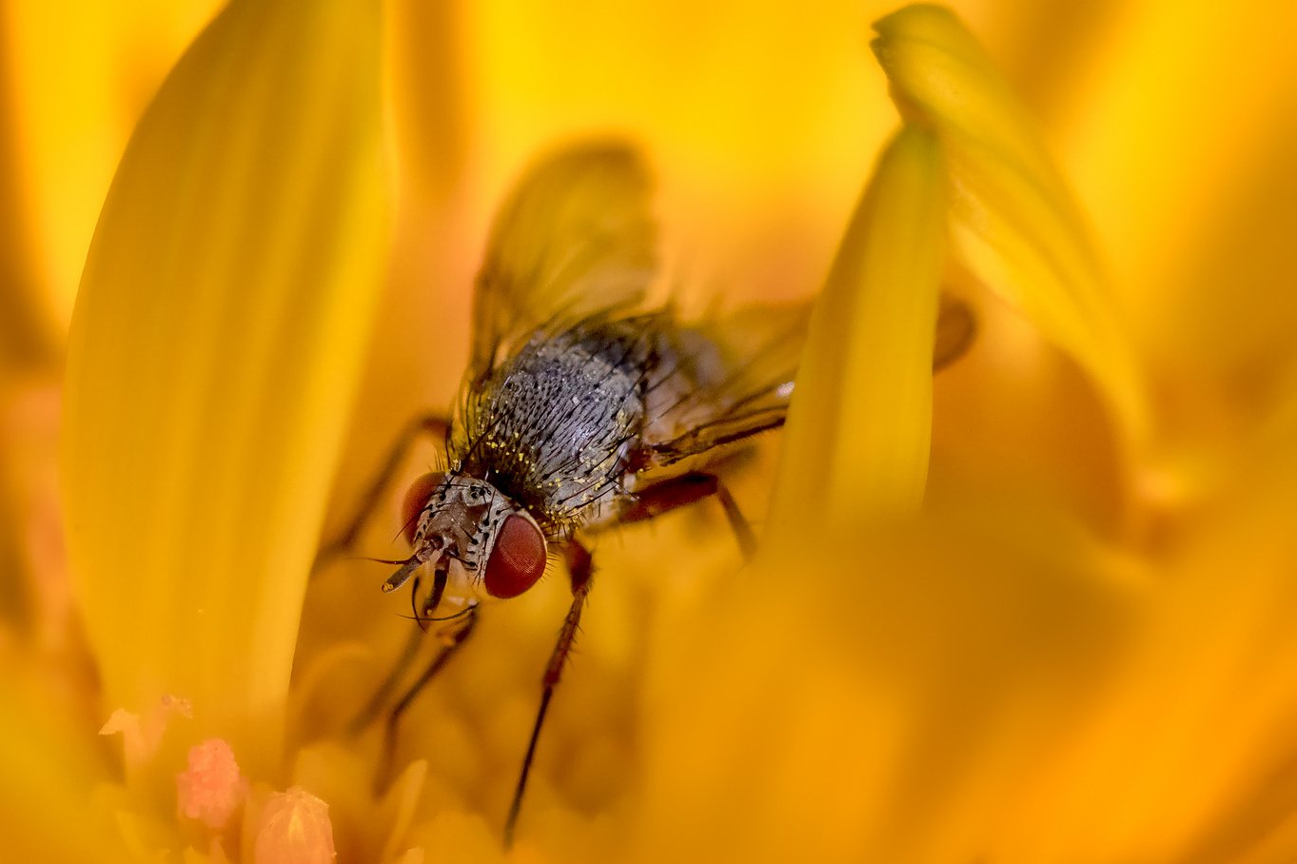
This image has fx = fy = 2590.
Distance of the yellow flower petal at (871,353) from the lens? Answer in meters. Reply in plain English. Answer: From the viewpoint of this photo, the yellow flower petal at (871,353) is 0.030 m away.
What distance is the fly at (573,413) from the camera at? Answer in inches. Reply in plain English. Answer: The fly at (573,413) appears at a camera distance of 1.6 in.
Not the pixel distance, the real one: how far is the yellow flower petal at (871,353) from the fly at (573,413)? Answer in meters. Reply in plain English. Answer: A string stretched from the yellow flower petal at (871,353) to the fly at (573,413) would measure 0.012 m.
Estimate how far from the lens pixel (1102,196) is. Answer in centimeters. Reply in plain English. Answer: The estimated depth of pixel (1102,196) from the camera is 4.5 cm.
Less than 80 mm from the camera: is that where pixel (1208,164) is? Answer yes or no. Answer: yes
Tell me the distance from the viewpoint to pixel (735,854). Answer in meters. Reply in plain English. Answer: From the lens, pixel (735,854) is about 0.025 m away.
